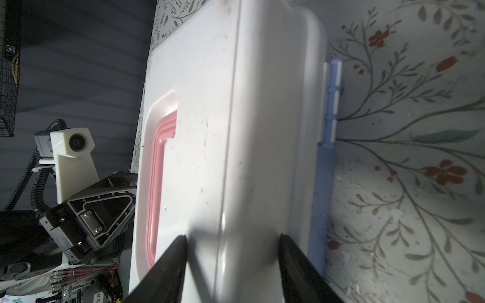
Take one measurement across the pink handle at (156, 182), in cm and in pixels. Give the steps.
True size ≈ 11.9 cm
Opposite edges: (145, 253), (167, 115)
Size in the image = √((167 - 145)² + (253 - 115)²) = 140 px
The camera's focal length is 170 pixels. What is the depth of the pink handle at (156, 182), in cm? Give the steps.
Depth = focal length × true size / size in the image = 170 × 11.9 / 140 = 14.4 cm
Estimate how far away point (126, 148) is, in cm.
65.6
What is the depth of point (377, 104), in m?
0.138
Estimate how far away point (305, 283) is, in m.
0.066
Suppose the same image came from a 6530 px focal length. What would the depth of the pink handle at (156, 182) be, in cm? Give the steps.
Depth = focal length × true size / size in the image = 6530 × 11.9 / 140 = 555.0 cm
